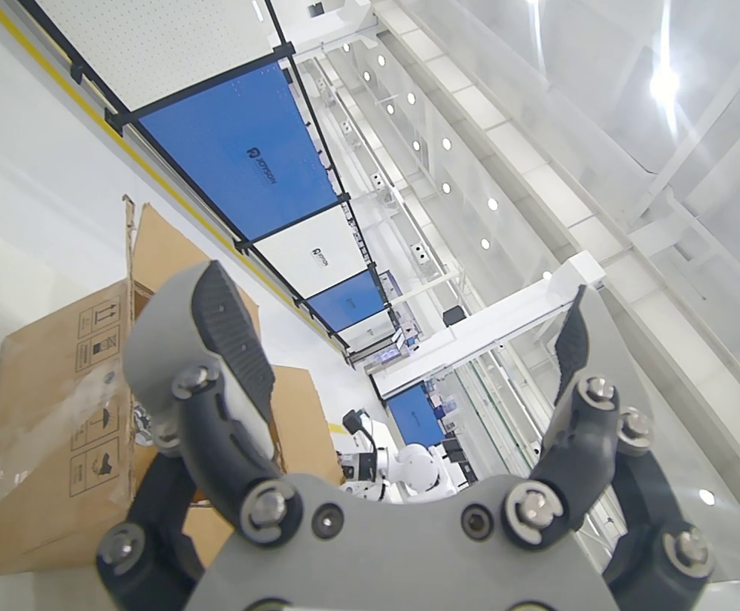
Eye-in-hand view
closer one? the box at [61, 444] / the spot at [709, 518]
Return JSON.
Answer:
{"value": "box at [61, 444]"}
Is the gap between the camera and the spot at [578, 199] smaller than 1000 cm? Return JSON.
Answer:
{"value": true}
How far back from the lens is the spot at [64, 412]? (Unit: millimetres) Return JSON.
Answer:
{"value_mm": 340}
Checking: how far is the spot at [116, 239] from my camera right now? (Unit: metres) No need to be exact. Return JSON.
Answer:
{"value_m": 1.77}
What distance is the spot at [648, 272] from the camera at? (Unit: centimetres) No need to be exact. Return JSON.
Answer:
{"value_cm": 669}
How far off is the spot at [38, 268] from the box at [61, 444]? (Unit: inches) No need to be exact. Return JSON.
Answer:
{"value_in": 12}
